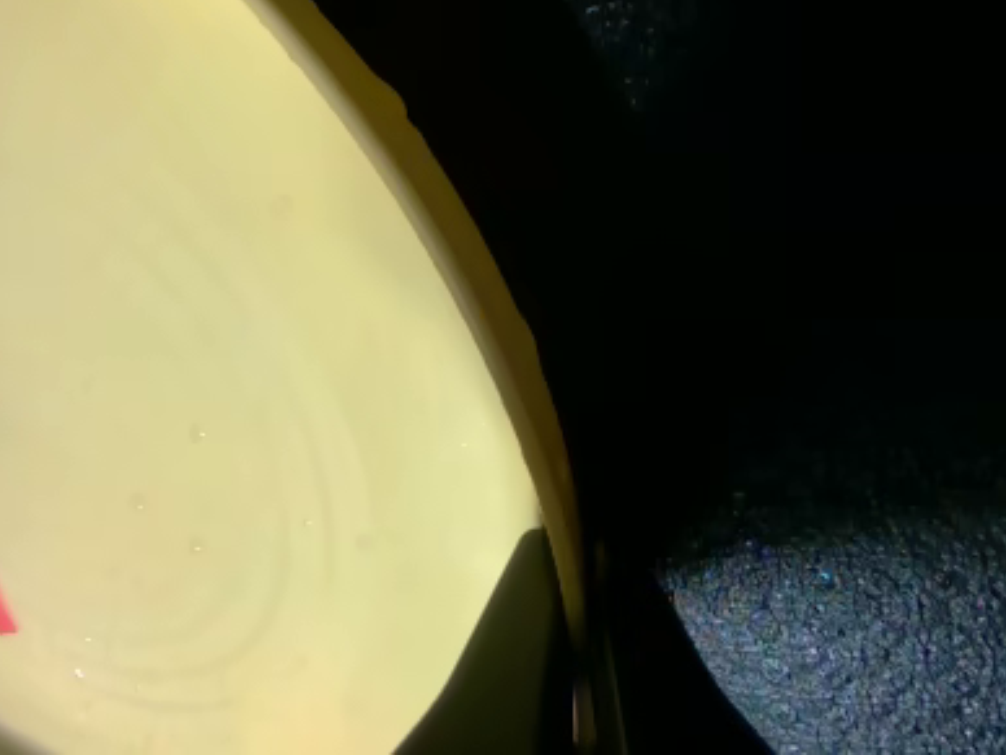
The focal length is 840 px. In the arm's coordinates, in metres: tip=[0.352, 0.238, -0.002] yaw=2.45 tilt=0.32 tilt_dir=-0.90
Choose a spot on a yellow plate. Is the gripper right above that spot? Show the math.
Yellow plate: pixel (123, 341)
Going straight down, the gripper lands at: (579, 540)
Gap right in the picture ≈ -0.073 m
Gap up in the picture ≈ 0.013 m
Picture right, in the arm's axes = (cos(yaw), sin(yaw)) = (cos(2.45), sin(2.45)) = (-0.770, 0.638)
Picture up, in the arm's axes = (-sin(yaw), cos(yaw)) = (-0.638, -0.770)
Move = gap right · picture right + gap up · picture up = -0.073 · (-0.770, 0.638) + 0.013 · (-0.638, -0.770) = (0.048, -0.057) m
Target = tip + move = (0.352, 0.238) + (0.048, -0.057) = (0.400, 0.181) m
Length of the move = √(0.048² + (-0.057)²) = 0.075 m
Lined up (within 0.02 m)? 0.075 ≥ 0.02, so no
